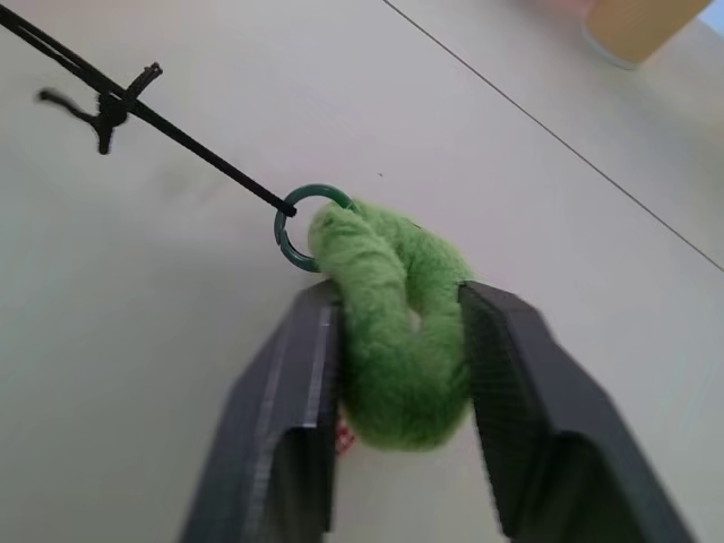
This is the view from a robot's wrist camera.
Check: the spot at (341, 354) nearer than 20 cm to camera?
Yes.
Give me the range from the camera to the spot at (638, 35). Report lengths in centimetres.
33.0 cm.
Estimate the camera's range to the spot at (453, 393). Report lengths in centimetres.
8.3 cm.
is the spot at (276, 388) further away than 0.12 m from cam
No.
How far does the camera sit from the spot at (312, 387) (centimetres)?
6.3 cm.
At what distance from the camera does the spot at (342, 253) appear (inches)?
3.8 in.
